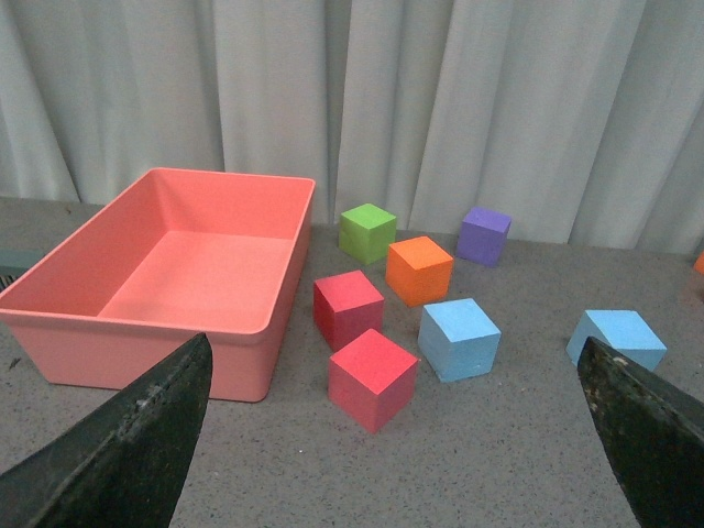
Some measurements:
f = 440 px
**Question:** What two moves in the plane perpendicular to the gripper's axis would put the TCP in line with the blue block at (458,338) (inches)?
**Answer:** Move the gripper 3.7 in to the right and 8.1 in down.

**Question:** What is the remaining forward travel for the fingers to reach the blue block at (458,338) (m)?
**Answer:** I'd say 0.261 m.

